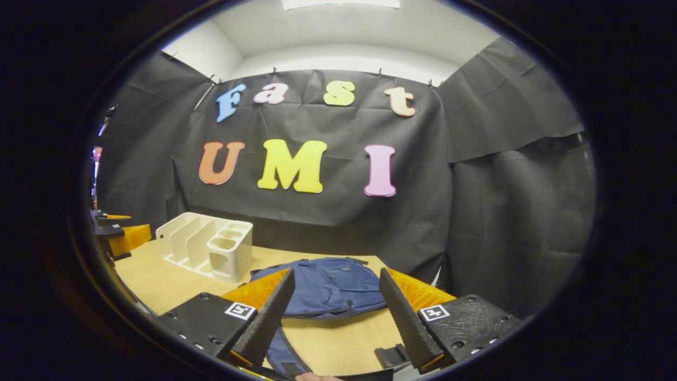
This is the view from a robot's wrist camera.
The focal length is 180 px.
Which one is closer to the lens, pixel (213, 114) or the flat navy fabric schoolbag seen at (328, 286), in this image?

the flat navy fabric schoolbag seen at (328, 286)

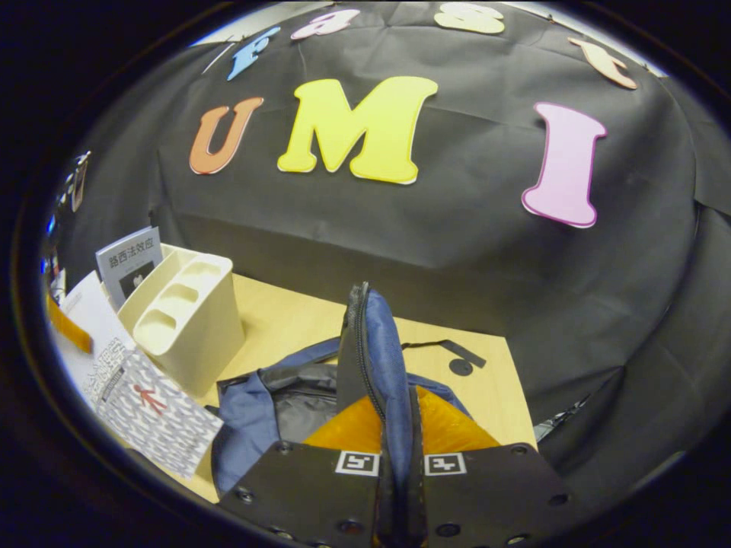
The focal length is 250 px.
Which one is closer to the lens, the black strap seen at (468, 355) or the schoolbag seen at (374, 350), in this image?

the schoolbag

